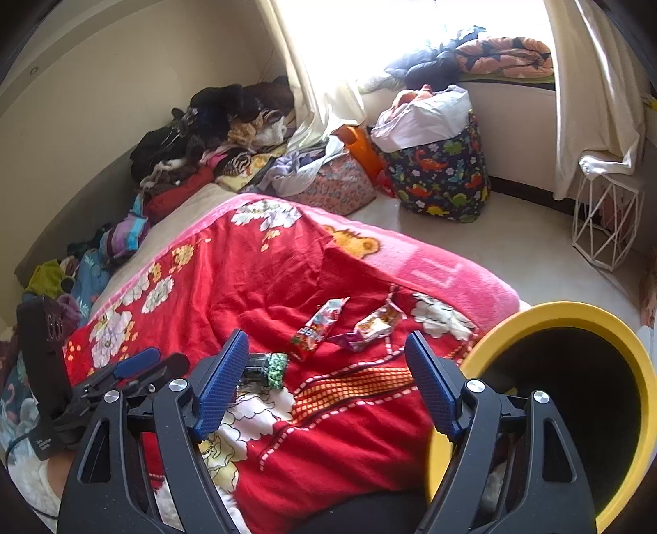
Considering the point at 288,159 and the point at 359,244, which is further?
the point at 288,159

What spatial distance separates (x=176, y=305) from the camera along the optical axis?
402mm

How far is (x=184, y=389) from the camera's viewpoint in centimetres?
7.0

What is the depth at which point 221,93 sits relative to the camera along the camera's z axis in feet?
4.310

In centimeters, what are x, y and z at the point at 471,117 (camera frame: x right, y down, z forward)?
(63.4, -66.9, 82.1)

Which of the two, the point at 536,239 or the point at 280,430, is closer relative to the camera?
the point at 280,430

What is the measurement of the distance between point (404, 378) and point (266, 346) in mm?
170

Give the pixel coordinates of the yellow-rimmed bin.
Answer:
(575, 314)

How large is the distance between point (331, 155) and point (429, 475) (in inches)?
57.11

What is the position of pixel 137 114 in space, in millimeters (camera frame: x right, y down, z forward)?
(-1714, -1412, 1463)

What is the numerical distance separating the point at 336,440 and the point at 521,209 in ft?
4.527

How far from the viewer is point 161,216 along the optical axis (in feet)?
4.155

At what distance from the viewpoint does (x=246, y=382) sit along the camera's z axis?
0.245 m

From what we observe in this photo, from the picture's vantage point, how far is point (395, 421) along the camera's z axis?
19.4 centimetres

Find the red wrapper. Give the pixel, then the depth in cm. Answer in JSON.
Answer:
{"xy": [318, 327], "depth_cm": 27.4}

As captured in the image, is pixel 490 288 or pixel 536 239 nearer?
pixel 490 288

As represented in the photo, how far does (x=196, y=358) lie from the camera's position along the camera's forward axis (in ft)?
0.968

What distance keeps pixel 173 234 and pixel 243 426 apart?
3.220 feet

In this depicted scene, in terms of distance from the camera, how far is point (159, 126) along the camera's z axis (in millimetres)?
1627
